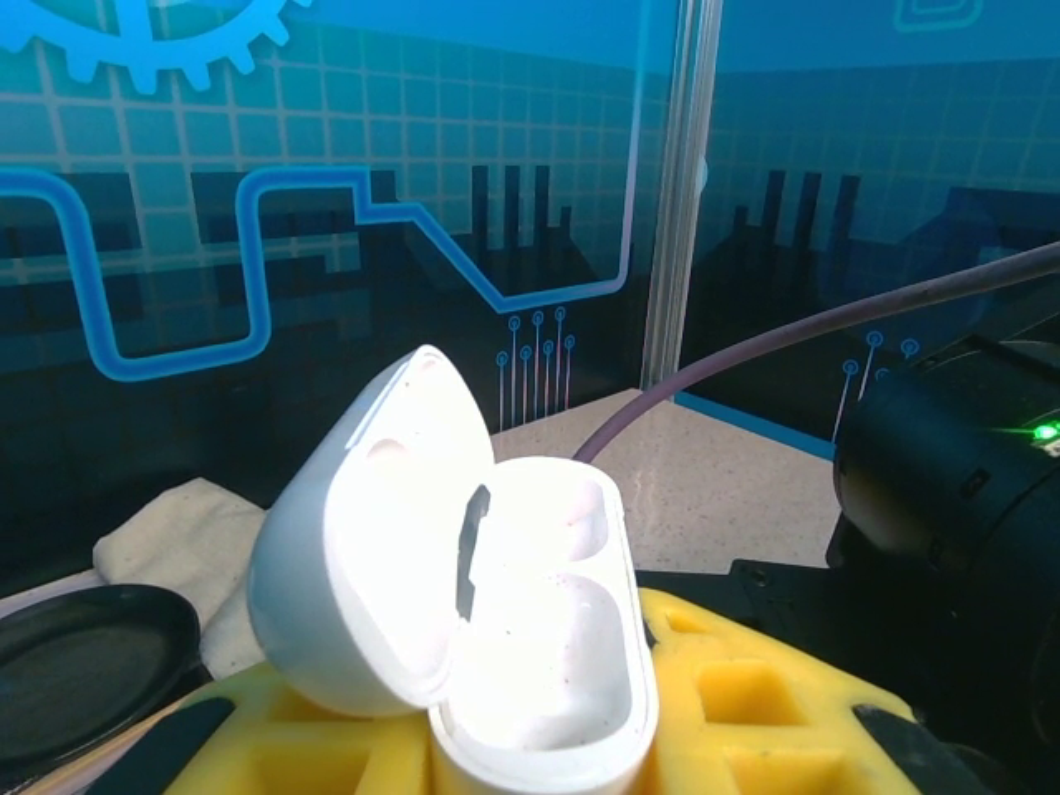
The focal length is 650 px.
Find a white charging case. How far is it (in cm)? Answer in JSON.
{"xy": [443, 580], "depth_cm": 6.6}
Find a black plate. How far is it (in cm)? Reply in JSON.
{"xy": [93, 658], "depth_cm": 39.2}
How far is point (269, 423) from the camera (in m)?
0.569
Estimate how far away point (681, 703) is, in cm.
6.1
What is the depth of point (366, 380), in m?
0.625
